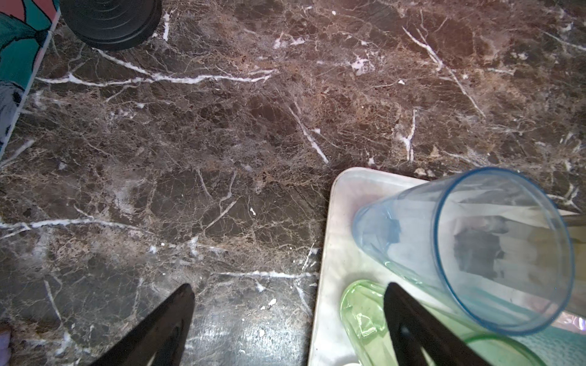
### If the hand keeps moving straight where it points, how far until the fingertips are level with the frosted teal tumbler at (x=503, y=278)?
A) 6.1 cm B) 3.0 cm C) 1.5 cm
B) 3.0 cm

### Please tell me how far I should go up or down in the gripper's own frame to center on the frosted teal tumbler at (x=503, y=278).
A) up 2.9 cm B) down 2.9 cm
B) down 2.9 cm

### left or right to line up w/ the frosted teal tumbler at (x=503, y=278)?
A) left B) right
B) right

